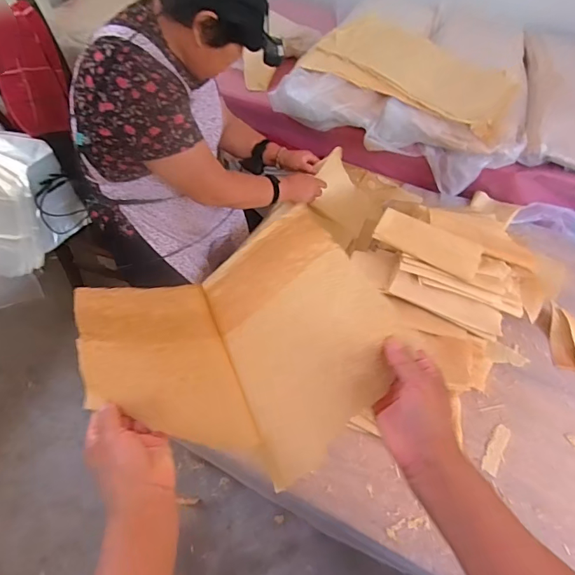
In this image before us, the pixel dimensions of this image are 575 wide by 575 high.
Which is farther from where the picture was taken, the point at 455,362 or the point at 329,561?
the point at 329,561

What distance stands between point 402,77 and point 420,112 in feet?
0.435

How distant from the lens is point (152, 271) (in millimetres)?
1413

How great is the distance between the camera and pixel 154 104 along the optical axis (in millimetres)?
891

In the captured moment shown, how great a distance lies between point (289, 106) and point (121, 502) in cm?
125.4

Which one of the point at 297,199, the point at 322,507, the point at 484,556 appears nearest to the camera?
the point at 484,556

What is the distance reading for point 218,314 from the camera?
0.437 m

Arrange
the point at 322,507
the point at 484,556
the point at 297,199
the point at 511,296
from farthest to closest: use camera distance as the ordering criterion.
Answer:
1. the point at 297,199
2. the point at 511,296
3. the point at 322,507
4. the point at 484,556

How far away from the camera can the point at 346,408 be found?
45.9cm

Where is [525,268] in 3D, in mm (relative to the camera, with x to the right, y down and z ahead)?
(615, -51, 1115)

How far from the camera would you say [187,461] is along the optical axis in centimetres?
131.0

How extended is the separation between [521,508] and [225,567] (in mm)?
802

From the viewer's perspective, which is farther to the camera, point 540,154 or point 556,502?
point 540,154

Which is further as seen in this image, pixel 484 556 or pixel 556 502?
pixel 556 502

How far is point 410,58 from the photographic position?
4.154 feet

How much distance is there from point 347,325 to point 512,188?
3.758 feet

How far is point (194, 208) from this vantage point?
3.819ft

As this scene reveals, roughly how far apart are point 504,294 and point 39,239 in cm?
124.3

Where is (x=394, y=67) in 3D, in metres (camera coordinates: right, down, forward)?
(0.329, -0.677, 1.300)

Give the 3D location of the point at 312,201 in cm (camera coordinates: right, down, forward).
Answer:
(7.3, -25.3, 125.2)

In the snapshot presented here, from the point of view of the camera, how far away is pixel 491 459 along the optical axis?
92.9 centimetres

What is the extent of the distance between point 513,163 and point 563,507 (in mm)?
899

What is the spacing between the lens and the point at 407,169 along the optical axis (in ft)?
4.558
